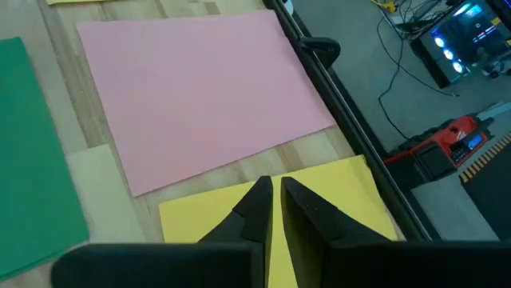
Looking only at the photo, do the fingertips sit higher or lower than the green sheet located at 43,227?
higher
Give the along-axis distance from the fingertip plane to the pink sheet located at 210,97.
~255mm
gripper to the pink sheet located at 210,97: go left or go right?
left
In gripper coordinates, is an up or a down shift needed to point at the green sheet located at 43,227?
down
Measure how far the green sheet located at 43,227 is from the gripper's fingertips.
~242mm
